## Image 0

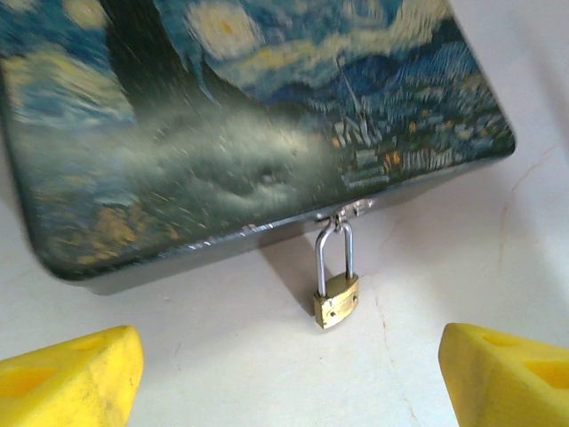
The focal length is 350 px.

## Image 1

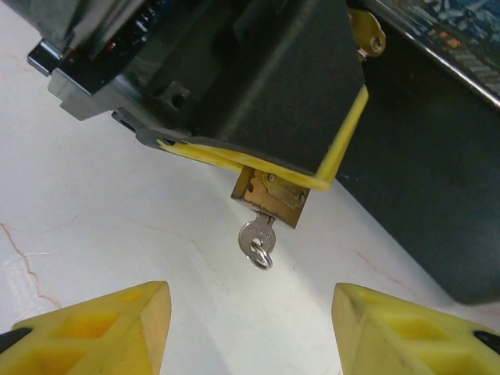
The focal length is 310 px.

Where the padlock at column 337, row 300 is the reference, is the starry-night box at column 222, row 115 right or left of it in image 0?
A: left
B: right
A

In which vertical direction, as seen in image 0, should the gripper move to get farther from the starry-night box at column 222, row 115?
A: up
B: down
B

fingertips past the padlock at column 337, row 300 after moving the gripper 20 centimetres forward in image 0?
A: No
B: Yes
B

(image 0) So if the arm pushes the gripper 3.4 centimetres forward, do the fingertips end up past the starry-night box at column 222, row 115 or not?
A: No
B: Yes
A

